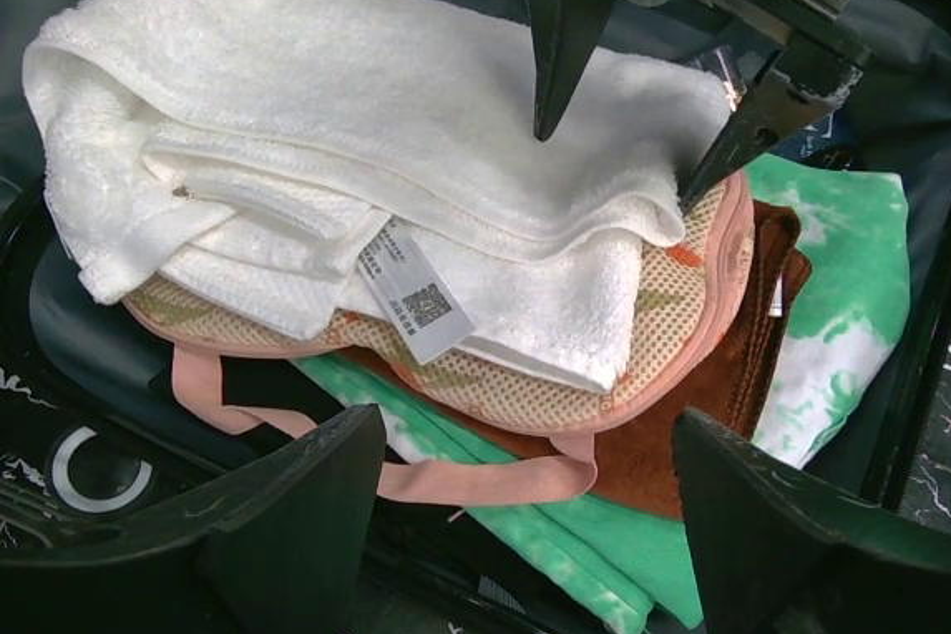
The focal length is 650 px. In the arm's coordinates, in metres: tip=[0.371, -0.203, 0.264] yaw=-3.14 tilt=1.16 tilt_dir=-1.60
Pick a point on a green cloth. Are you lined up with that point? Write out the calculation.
Green cloth: at (618, 558)
Spot straight below the gripper: (506, 476)
Gap right in the picture ≈ 0.049 m
Gap up in the picture ≈ -0.034 m
Picture right, in the arm's axes = (cos(yaw), sin(yaw)) = (cos(-3.14), sin(-3.14)) = (-1.000, -0.002)
Picture up, in the arm's axes = (-sin(yaw), cos(yaw)) = (0.002, -1.000)
Move = gap right × picture right + gap up × picture up = 0.049 × (-1.000, -0.002) + (-0.034) × (0.002, -1.000) = (-0.049, 0.034) m
Target = tip + move = (0.371, -0.203) + (-0.049, 0.034) = (0.322, -0.169) m
Distance to move = √((-0.049)² + 0.034²) = 0.060 m
Lined up (within 0.02 m)? 0.060 ≥ 0.02, so no
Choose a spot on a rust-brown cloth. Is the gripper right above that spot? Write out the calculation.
Rust-brown cloth: at (727, 385)
Spot straight below the gripper: (506, 476)
Gap right in the picture ≈ 0.101 m
Gap up in the picture ≈ 0.043 m
Picture right, in the arm's axes = (cos(yaw), sin(yaw)) = (cos(-3.14), sin(-3.14)) = (-1.000, -0.002)
Picture up, in the arm's axes = (-sin(yaw), cos(yaw)) = (0.002, -1.000)
Move = gap right × picture right + gap up × picture up = 0.101 × (-1.000, -0.002) + 0.043 × (0.002, -1.000) = (-0.101, -0.043) m
Target = tip + move = (0.371, -0.203) + (-0.101, -0.043) = (0.270, -0.246) m
Distance to move = √((-0.101)² + (-0.043)²) = 0.110 m
Lined up (within 0.02 m)? 0.110 ≥ 0.02, so no
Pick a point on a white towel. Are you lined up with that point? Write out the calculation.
White towel: at (241, 115)
Spot straight below the gripper: (506, 476)
Gap right in the picture ≈ -0.114 m
Gap up in the picture ≈ 0.137 m
Picture right, in the arm's axes = (cos(yaw), sin(yaw)) = (cos(-3.14), sin(-3.14)) = (-1.000, -0.002)
Picture up, in the arm's axes = (-sin(yaw), cos(yaw)) = (0.002, -1.000)
Move = gap right × picture right + gap up × picture up = -0.114 × (-1.000, -0.002) + 0.137 × (0.002, -1.000) = (0.114, -0.137) m
Target = tip + move = (0.371, -0.203) + (0.114, -0.137) = (0.485, -0.340) m
Distance to move = √(0.114² + (-0.137)²) = 0.178 m
Lined up (within 0.02 m)? 0.178 ≥ 0.02, so no
